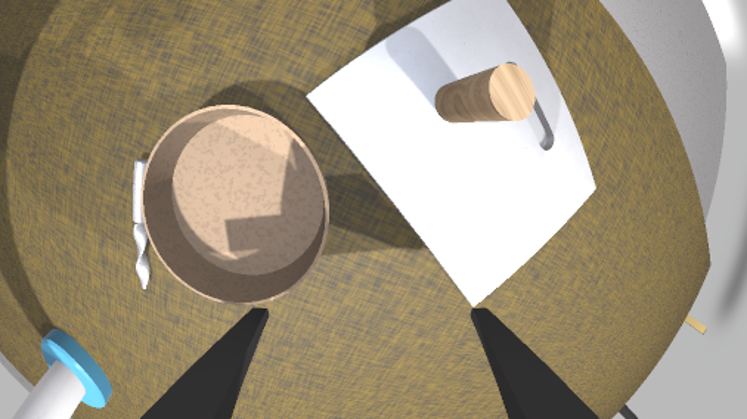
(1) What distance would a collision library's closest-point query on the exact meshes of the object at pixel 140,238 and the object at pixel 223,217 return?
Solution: 0.016m
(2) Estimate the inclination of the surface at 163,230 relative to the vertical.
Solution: 1°
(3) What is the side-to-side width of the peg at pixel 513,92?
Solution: 0.019m
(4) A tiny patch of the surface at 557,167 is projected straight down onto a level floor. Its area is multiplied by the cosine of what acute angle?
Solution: 0°
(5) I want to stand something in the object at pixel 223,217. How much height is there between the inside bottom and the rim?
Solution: 0.024m
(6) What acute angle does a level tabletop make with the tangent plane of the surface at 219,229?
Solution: 0°
